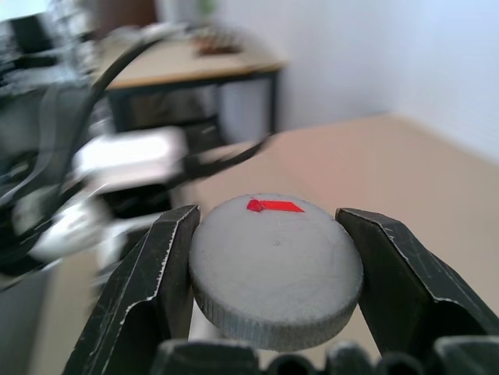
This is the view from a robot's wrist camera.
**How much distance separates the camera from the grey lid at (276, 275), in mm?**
It's about 78 mm away.

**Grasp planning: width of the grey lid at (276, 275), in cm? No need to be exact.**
I'd put it at 4 cm.

